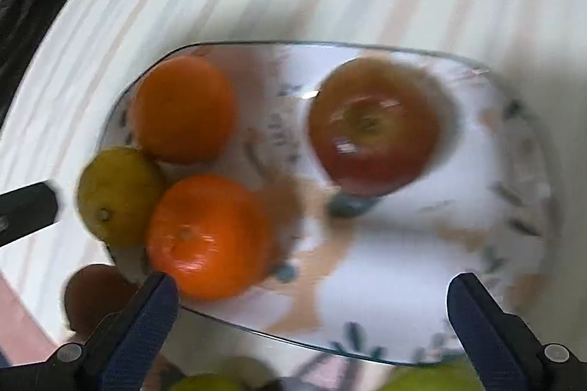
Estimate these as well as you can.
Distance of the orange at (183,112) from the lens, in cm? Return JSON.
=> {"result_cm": 17.8}
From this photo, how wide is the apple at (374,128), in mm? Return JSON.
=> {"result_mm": 52}
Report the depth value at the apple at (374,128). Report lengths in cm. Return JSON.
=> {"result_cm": 14.1}
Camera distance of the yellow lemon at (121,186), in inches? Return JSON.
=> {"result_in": 6.7}
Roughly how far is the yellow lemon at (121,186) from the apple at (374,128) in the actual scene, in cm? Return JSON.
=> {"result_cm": 12.7}
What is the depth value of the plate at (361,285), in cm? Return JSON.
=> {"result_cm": 18.3}
